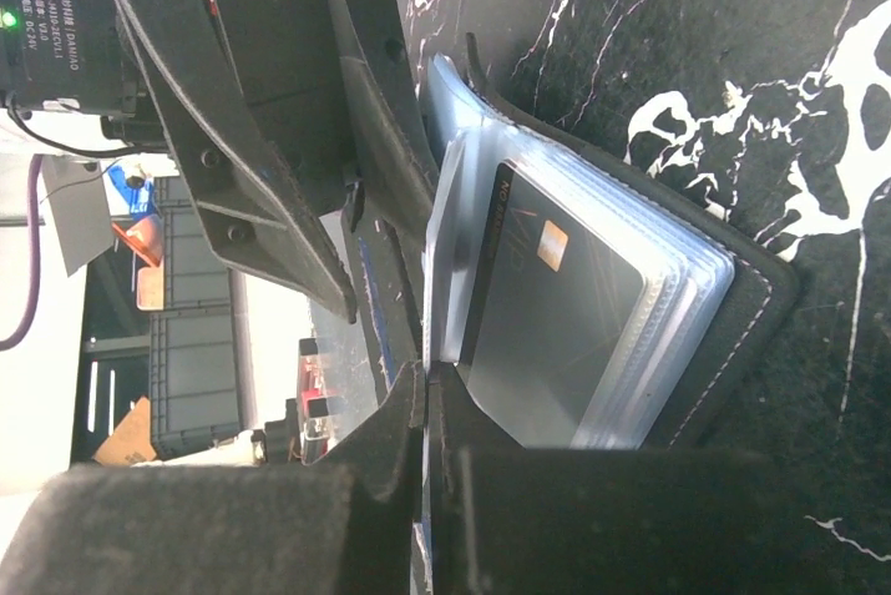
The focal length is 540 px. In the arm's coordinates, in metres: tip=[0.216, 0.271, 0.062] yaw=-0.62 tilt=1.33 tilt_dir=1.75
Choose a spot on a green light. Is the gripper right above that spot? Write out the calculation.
Green light: pixel (10, 20)
Spot straight below the gripper: (529, 360)
Error right in the picture: about -0.114 m
Error up in the picture: about 0.117 m
Picture right, in the arm's axes = (cos(yaw), sin(yaw)) = (cos(-0.62), sin(-0.62)) = (0.814, -0.581)
Picture up, in the arm's axes = (-sin(yaw), cos(yaw)) = (0.581, 0.814)
Move = error right * picture right + error up * picture up = -0.114 * (0.814, -0.581) + 0.117 * (0.581, 0.814) = (-0.025, 0.161) m
New position = tip + move = (0.216, 0.271) + (-0.025, 0.161) = (0.191, 0.432) m
Length of the move = sqrt((-0.025)^2 + 0.161^2) = 0.163 m
Lined up (within 0.02 m)? 0.163 >= 0.02, so no
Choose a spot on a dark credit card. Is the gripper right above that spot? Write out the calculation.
Dark credit card: pixel (543, 321)
Spot straight below the gripper: (529, 360)
Error right in the picture: about 0.008 m
Error up in the picture: about 0.013 m
Picture right, in the arm's axes = (cos(yaw), sin(yaw)) = (cos(-0.62), sin(-0.62)) = (0.814, -0.581)
Picture up, in the arm's axes = (-sin(yaw), cos(yaw)) = (0.581, 0.814)
Move = error right * picture right + error up * picture up = 0.008 * (0.814, -0.581) + 0.013 * (0.581, 0.814) = (0.014, 0.006) m
New position = tip + move = (0.216, 0.271) + (0.014, 0.006) = (0.230, 0.277) m
Length of the move = sqrt(0.014^2 + 0.006^2) = 0.015 m
Lined up (within 0.02 m)? 0.015 < 0.02, so yes
